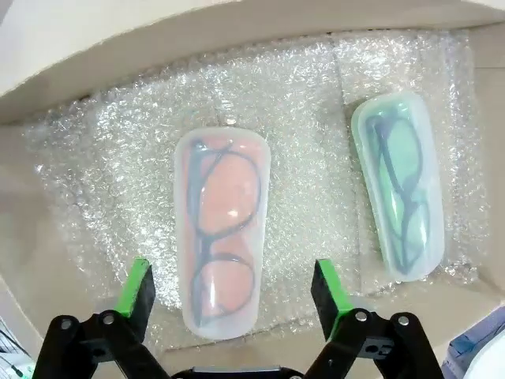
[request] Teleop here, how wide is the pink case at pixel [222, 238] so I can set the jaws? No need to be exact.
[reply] ~7 cm
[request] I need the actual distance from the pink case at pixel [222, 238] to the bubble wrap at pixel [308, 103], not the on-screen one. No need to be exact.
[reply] ~11 cm
